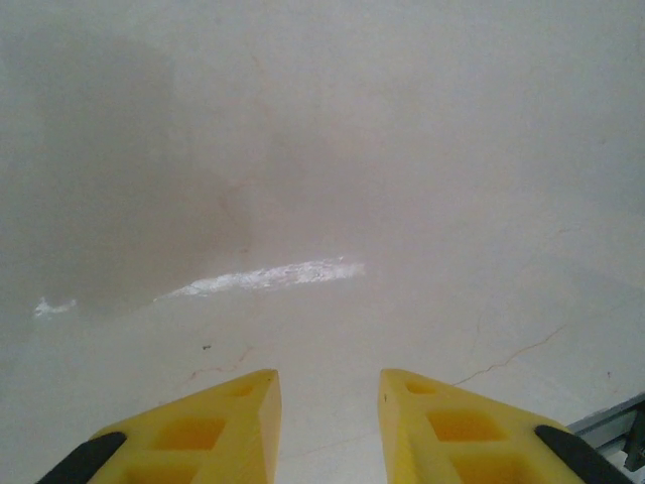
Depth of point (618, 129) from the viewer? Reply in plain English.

Roughly 19.1 cm.

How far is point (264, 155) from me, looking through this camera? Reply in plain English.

About 11.7 cm.

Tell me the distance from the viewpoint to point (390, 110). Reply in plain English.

Around 13.1 cm.

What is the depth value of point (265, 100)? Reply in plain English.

11.2 cm.

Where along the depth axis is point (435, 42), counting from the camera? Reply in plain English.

13.1 cm, roughly.

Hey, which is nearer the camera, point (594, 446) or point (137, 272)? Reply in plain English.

Point (137, 272) is closest.

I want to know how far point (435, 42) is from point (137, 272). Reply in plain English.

Around 11.8 cm.

